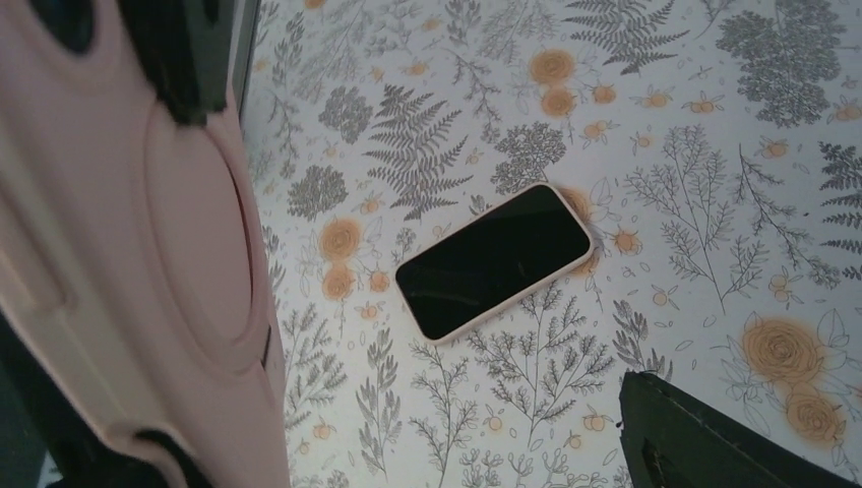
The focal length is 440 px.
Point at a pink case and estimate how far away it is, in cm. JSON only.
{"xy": [135, 292], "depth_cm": 5.4}
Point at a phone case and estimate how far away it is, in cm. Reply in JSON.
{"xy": [578, 261], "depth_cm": 32.7}
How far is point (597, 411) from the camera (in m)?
0.30
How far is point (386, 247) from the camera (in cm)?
38.1
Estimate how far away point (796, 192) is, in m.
0.32
